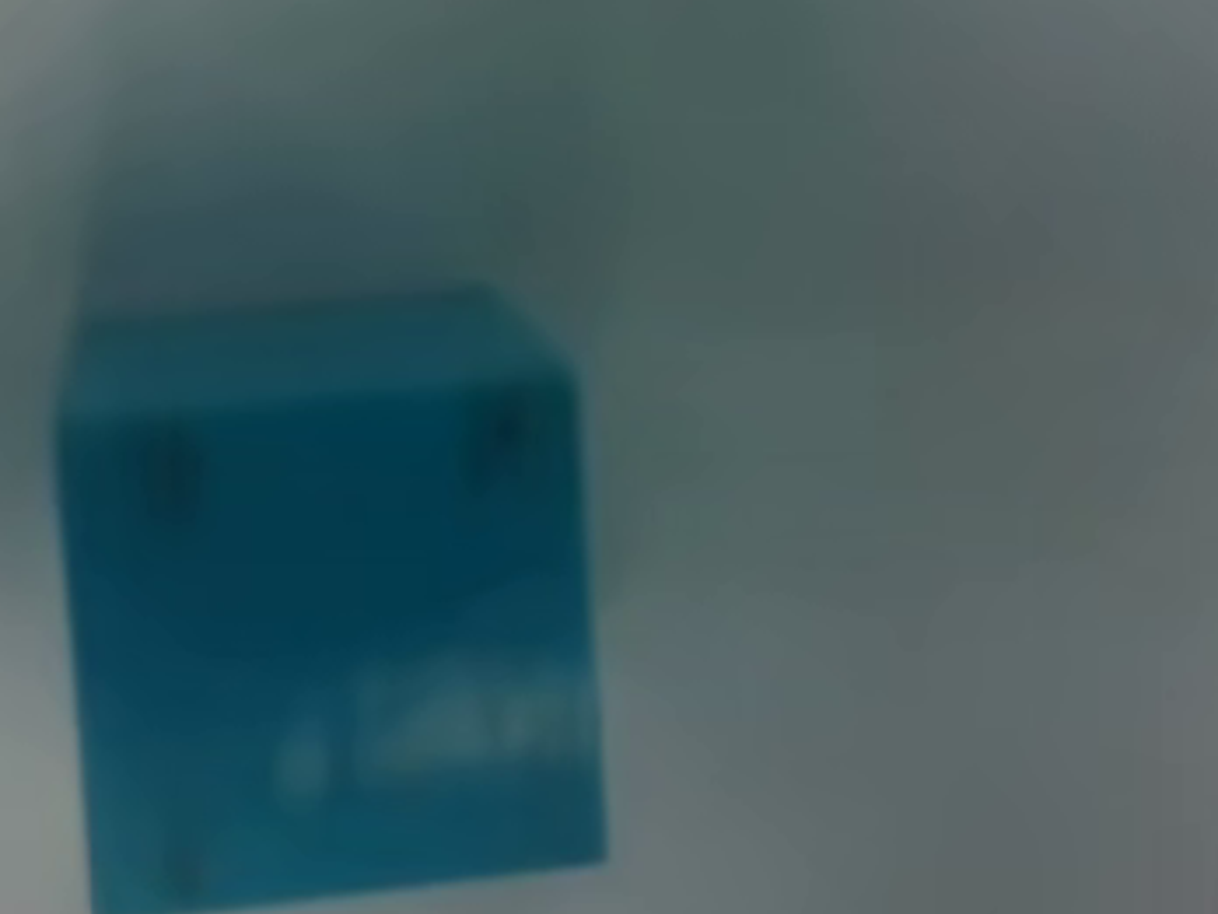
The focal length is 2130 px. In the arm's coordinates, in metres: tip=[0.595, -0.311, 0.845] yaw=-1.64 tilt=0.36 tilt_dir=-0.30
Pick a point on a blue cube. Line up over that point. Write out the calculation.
Blue cube: pixel (323, 502)
Spot straight below the gripper: (405, 599)
Offset right in the picture ≈ -0.006 m
Offset up in the picture ≈ 0.008 m
Picture right, in the arm's axes = (cos(yaw), sin(yaw)) = (cos(-1.64), sin(-1.64)) = (-0.069, -0.998)
Picture up, in the arm's axes = (-sin(yaw), cos(yaw)) = (0.998, -0.069)
Move = offset right × picture right + offset up × picture up = -0.006 × (-0.069, -0.998) + 0.008 × (0.998, -0.069) = (0.008, 0.005) m
Goal = tip + move = (0.595, -0.311) + (0.008, 0.005) = (0.603, -0.306) m
Distance to move = √(0.008² + 0.005²) = 0.009 m
Lined up before moving (within 0.02 m)? 0.009 < 0.02, so yes
